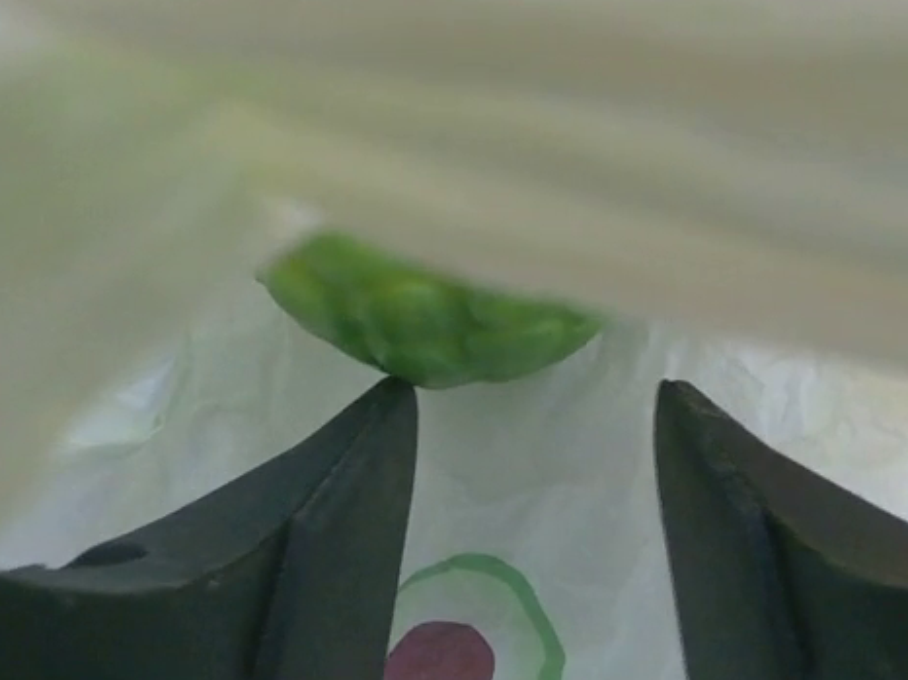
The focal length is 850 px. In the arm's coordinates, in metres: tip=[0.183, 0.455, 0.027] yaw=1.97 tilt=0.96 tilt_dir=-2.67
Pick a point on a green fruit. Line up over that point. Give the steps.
Green fruit: at (443, 334)
Where the gripper would land: (540, 386)
Error right in the image ~ -0.011 m
Error up in the image ~ 0.009 m
Image right, in the arm's axes = (cos(yaw), sin(yaw)) = (cos(1.97), sin(1.97)) = (-0.389, 0.921)
Image up, in the arm's axes = (-sin(yaw), cos(yaw)) = (-0.921, -0.389)
Move = error right * image right + error up * image up = -0.011 * (-0.389, 0.921) + 0.009 * (-0.921, -0.389) = (-0.004, -0.014) m
New position = tip + move = (0.183, 0.455) + (-0.004, -0.014) = (0.179, 0.441) m
Length of the move = sqrt((-0.004)**2 + (-0.014)**2) = 0.015 m
Lined up already (within 0.02 m)? 0.015 < 0.02, so yes
